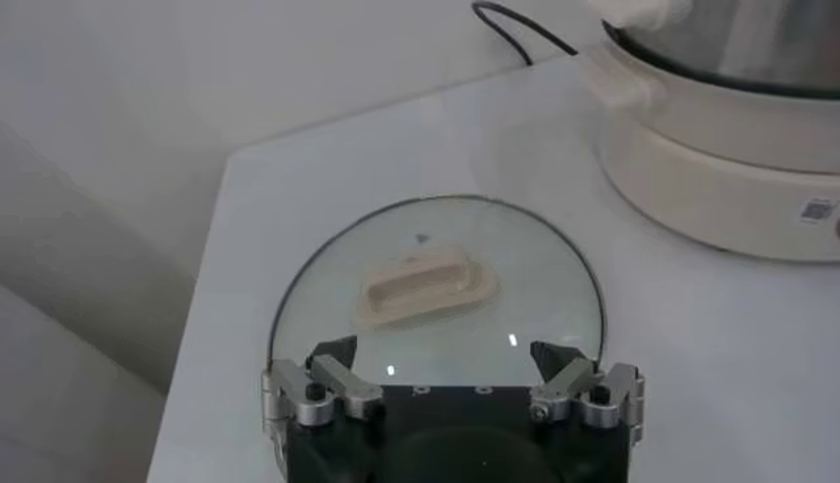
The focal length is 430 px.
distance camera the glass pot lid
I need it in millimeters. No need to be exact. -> 337 millimetres
